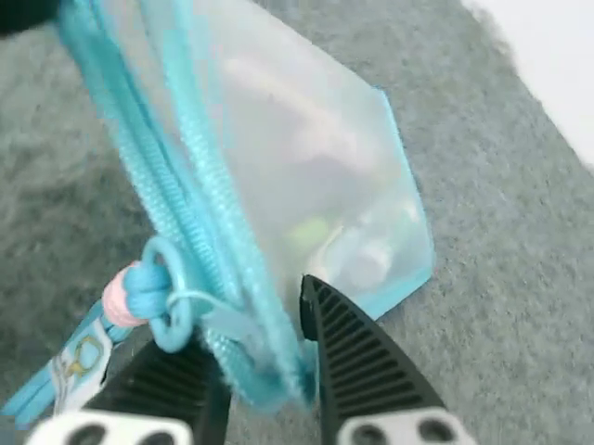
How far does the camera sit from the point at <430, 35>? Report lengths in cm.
35.0 centimeters.
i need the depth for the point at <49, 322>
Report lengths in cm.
18.7 centimeters.
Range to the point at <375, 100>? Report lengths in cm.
30.4 centimeters.
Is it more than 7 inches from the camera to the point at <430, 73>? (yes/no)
Yes.
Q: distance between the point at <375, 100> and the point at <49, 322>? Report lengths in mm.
242 millimeters.
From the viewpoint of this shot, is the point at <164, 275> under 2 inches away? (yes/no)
No.
